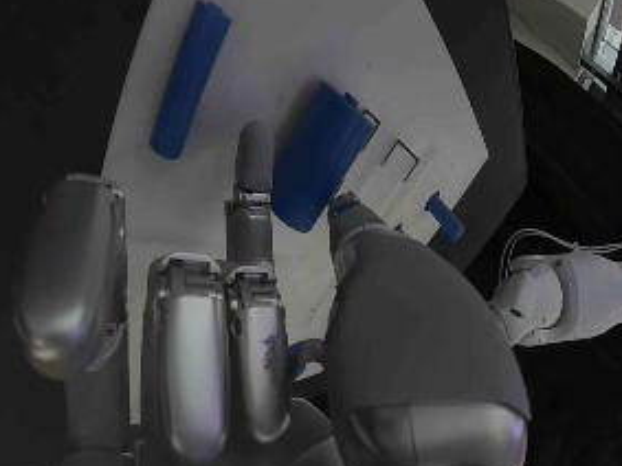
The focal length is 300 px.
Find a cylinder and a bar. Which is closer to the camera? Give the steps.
Cylinder: at (315, 157), depth ≈ 14.1 cm
Bar: at (187, 106), depth ≈ 10.5 cm
Compare the depths: 10.5 < 14.1
Closer to the camera: bar
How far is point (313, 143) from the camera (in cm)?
13.9
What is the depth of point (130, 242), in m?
0.140
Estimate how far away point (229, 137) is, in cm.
13.9
